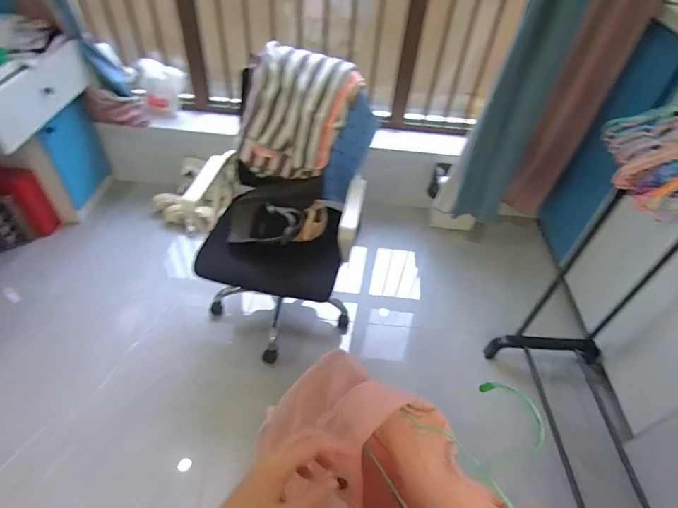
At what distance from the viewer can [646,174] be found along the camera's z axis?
2.365ft

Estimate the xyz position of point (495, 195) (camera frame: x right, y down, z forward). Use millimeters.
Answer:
(742, -280, 1928)

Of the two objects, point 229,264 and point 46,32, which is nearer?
point 229,264

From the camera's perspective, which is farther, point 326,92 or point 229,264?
point 229,264

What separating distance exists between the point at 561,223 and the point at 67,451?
2178mm

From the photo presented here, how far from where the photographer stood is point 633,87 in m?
1.537

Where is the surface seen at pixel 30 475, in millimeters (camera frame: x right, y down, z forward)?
(-956, 687, 1261)

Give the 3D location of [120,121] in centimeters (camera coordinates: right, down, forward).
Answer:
(-103.7, -62.8, 192.8)

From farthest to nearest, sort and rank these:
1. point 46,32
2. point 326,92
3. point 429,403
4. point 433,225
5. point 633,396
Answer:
point 433,225, point 46,32, point 633,396, point 326,92, point 429,403

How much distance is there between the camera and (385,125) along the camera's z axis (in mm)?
2168

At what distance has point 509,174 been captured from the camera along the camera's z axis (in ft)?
6.061

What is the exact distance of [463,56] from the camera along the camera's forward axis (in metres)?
1.908

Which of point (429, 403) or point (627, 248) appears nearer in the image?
point (429, 403)

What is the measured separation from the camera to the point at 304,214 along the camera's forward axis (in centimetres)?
130.6

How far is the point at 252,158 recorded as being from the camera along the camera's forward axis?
1.391m

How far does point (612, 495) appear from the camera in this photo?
1.352 metres

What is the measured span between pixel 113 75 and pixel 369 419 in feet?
6.719

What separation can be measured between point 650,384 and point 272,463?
1516 millimetres

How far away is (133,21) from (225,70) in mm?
447

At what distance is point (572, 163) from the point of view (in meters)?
1.825

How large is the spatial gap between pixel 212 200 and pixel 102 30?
3.741 feet

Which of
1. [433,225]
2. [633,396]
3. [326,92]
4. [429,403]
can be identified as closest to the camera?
[429,403]

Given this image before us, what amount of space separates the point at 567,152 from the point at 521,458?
128.4 cm
